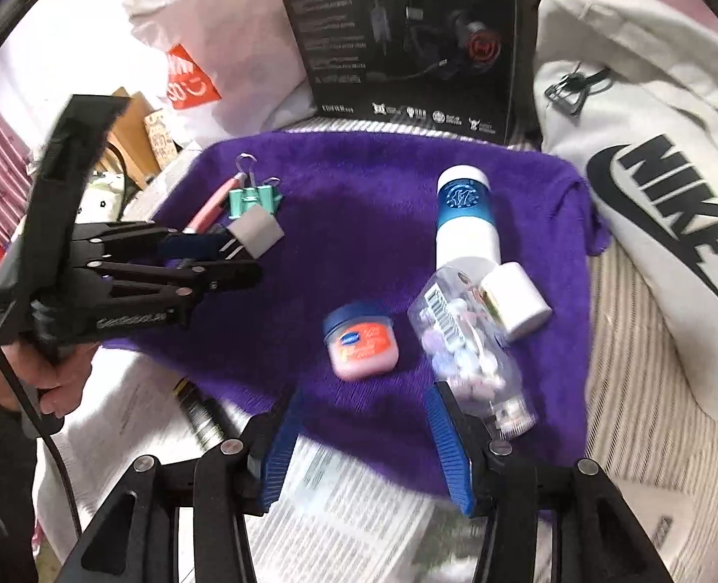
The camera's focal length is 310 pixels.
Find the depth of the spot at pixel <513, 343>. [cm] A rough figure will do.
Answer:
15
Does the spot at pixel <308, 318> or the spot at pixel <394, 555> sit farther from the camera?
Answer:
spot at pixel <308, 318>
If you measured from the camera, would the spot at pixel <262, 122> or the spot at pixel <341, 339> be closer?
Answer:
spot at pixel <341, 339>
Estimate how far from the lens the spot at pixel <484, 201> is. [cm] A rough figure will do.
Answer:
16
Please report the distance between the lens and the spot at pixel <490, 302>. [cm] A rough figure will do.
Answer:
14
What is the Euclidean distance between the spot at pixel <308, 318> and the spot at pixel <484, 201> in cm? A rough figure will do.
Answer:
12
